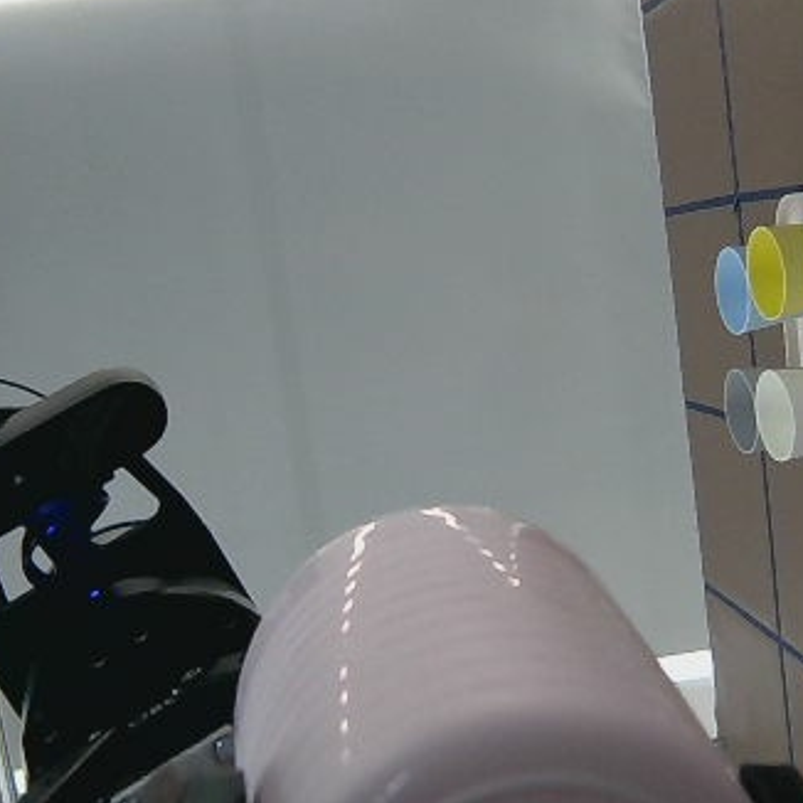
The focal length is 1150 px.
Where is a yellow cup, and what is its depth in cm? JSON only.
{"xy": [784, 286], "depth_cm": 89.6}
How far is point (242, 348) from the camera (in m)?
2.194
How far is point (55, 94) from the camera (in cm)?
209.2
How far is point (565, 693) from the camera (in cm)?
11.6
